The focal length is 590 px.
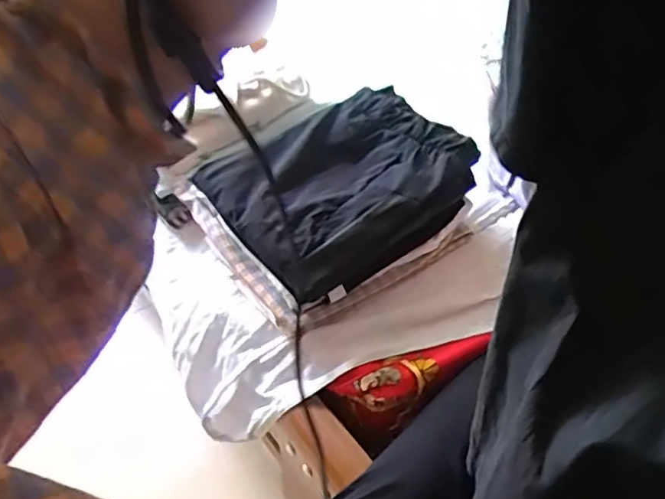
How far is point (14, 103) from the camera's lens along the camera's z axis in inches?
9.66

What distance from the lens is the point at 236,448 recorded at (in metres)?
1.074

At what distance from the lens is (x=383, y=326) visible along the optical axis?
2.289 ft

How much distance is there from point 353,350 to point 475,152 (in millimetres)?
303

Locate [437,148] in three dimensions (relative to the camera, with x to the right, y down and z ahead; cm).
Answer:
(13.6, -12.5, 75.3)

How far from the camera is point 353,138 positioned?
0.781 meters

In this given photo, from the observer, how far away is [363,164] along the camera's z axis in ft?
2.488

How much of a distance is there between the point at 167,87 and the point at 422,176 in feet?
1.569

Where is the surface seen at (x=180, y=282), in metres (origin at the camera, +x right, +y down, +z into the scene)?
(-0.205, 0.050, 0.862)

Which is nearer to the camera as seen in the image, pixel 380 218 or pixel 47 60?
pixel 47 60

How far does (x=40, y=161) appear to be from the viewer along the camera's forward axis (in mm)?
254

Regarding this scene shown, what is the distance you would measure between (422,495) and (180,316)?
422 millimetres

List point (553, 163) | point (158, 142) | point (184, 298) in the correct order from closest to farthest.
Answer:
point (158, 142)
point (553, 163)
point (184, 298)

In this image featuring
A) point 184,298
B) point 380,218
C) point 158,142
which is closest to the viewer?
point 158,142

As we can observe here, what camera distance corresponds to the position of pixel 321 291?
26.50 inches

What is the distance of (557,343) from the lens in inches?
16.73

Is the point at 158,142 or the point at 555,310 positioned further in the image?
the point at 555,310

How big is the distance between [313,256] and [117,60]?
424mm

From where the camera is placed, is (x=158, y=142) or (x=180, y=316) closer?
(x=158, y=142)

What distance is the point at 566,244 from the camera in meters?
0.430

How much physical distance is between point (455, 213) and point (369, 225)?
0.471ft

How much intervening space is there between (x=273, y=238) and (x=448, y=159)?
0.235 metres

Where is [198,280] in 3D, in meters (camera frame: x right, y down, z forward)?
(-0.178, 0.046, 0.847)
